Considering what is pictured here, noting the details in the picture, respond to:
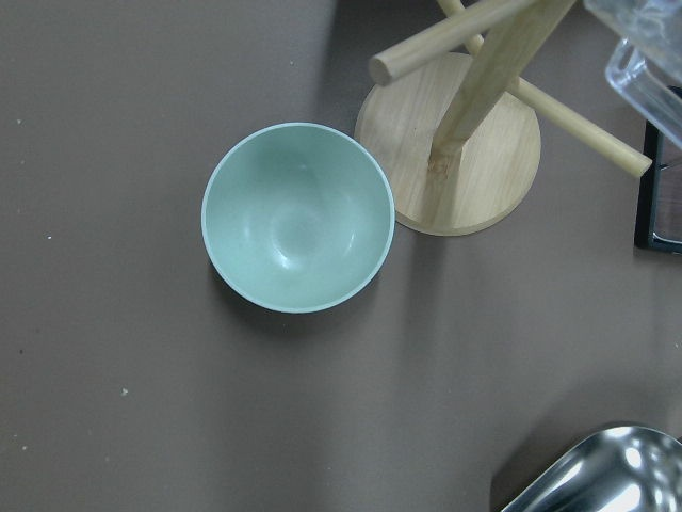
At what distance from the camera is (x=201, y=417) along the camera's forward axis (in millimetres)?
382

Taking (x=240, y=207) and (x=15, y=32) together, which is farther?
(x=15, y=32)

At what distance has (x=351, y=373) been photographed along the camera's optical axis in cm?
38.6

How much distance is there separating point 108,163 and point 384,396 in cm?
29.1

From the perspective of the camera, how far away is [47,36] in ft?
1.359

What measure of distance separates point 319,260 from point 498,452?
20.2cm

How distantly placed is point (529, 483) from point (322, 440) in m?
0.162

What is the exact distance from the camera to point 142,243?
15.61 inches

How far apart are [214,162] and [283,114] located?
6.9cm

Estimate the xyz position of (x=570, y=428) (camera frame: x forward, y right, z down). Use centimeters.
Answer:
(38.1, 17.7, 13.5)

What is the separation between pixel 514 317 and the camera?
0.390 m

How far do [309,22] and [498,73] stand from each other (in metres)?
0.222

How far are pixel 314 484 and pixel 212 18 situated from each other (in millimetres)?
387

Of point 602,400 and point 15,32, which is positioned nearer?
point 602,400

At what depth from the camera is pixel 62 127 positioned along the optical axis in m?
0.406

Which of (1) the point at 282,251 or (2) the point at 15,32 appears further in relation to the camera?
(2) the point at 15,32

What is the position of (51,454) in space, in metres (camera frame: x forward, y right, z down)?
(0.380, -0.225, 0.155)

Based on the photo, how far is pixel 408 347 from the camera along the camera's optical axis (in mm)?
388

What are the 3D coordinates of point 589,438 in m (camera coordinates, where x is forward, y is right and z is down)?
(0.356, 0.179, 0.133)

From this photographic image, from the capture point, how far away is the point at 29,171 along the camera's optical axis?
15.84 inches

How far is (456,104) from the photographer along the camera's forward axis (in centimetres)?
30.9
